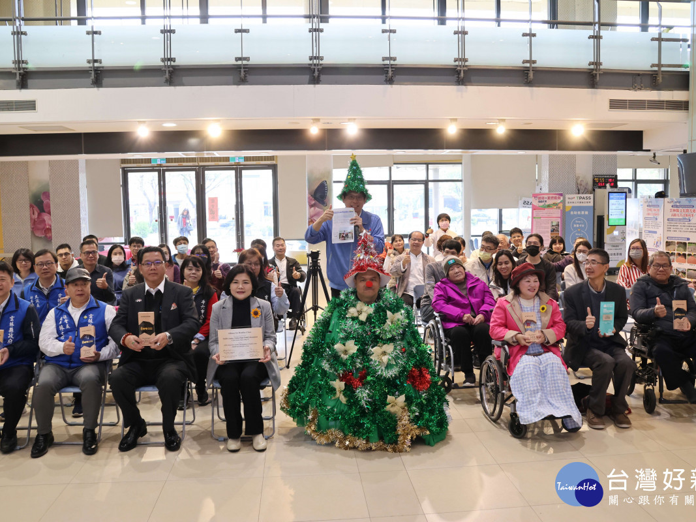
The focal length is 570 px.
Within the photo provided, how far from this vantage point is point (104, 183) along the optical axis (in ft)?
47.1

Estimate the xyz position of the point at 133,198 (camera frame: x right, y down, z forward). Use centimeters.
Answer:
(-548, -159, 1470)

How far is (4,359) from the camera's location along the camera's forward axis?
400cm

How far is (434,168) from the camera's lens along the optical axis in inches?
612

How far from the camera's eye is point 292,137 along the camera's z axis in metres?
8.45

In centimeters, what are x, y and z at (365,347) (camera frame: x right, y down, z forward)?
(12, 60, 398)

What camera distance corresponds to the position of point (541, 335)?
4.07m

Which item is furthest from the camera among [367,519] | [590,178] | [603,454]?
[590,178]

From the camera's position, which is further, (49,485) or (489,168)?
(489,168)

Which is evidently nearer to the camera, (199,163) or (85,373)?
(85,373)

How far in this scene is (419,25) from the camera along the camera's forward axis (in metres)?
7.57

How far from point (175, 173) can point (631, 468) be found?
1320 cm

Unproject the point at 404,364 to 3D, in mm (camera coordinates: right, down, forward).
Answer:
(394, 717, 3943)

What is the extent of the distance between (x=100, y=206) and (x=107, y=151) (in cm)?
645

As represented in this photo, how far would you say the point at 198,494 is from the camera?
10.8ft

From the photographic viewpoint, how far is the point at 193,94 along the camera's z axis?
24.3ft

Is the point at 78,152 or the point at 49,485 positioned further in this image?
the point at 78,152

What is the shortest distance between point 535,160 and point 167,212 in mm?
9551

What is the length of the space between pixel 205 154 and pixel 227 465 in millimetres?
6056

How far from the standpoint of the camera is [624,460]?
362 cm

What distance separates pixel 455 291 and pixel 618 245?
840 centimetres

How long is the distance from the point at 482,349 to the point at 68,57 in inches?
253

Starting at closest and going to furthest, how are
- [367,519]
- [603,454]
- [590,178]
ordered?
[367,519]
[603,454]
[590,178]
